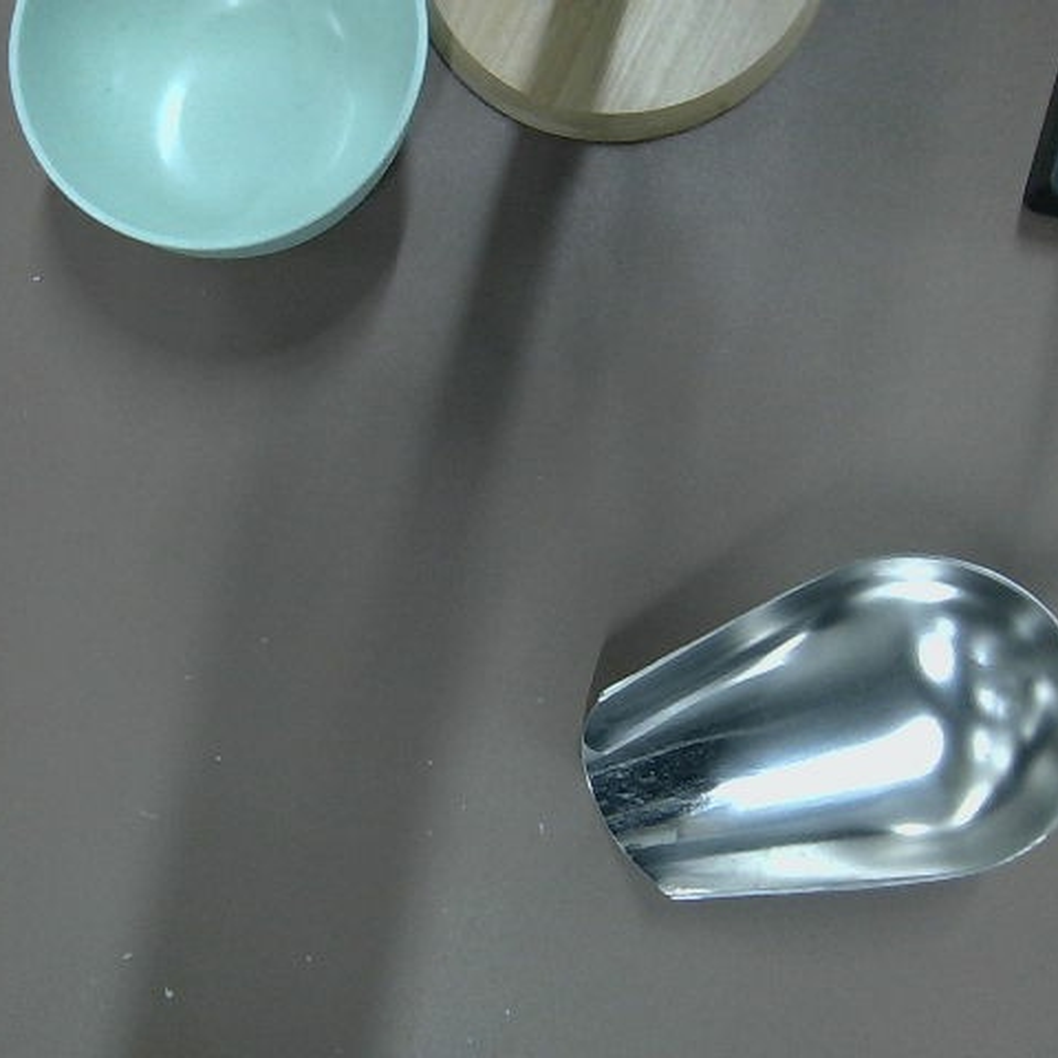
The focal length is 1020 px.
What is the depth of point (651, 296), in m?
0.358
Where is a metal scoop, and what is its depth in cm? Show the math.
Position in the image: (847, 732)
Opposite edges: (833, 573), (856, 889)
Apparent span = √((856 − 833)² + (889 − 573)²) = 317 px
Physical span ≈ 10.2 cm
Distance = focal length × physical span ÷ apparent span = 1020 × 10.2 ÷ 317 = 32.8 cm
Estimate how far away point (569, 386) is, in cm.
35.9
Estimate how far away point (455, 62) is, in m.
0.367
